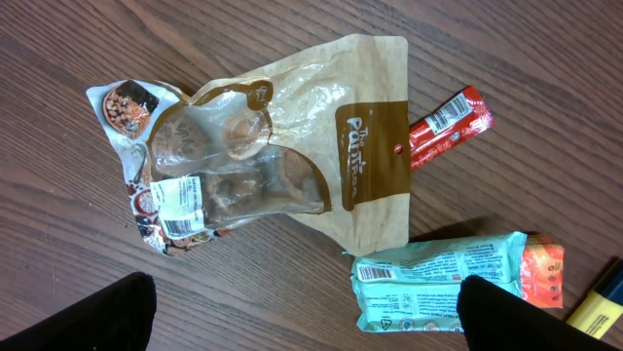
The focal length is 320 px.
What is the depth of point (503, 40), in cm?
22.6
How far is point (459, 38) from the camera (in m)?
0.227
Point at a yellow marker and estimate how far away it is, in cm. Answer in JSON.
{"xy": [598, 312], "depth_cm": 26.1}
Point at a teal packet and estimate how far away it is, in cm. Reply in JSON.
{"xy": [407, 278], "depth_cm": 24.0}
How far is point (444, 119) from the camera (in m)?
0.231
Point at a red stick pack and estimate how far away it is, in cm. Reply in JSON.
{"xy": [461, 118], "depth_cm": 23.0}
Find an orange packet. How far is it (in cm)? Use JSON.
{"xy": [543, 253], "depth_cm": 23.6}
